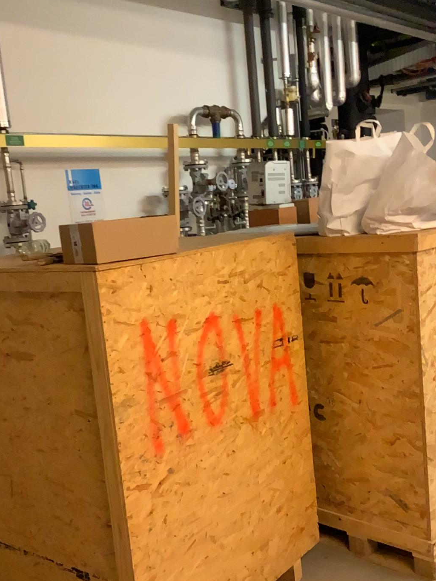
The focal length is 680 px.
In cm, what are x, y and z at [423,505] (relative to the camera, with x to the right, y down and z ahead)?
(81, 85, 264)

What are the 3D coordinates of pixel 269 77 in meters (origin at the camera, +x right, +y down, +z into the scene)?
(0.37, -1.53, 4.89)

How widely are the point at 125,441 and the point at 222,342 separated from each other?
522 mm

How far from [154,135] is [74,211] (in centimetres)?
78

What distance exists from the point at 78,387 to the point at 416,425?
133cm

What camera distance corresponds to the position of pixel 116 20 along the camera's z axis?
164 inches

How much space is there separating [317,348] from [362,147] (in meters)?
0.84

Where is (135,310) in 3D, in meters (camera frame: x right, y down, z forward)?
(-0.24, 0.06, 1.99)

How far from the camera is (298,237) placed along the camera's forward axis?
8.94ft

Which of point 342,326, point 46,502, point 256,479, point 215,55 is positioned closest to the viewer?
point 46,502

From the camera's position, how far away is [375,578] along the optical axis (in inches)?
105

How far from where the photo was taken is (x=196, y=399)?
223cm

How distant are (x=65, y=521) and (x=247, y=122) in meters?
3.33

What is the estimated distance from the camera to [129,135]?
13.7 ft

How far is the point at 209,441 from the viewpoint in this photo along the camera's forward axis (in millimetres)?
2291

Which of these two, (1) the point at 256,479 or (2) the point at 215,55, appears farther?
(2) the point at 215,55

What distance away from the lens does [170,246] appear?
6.97ft

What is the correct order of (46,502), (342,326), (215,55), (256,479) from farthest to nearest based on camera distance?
(215,55) > (342,326) > (256,479) > (46,502)

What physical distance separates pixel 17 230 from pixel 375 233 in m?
1.77

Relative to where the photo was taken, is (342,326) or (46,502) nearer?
(46,502)

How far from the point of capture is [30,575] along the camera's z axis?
8.02 feet

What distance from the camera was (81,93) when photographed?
3945 mm
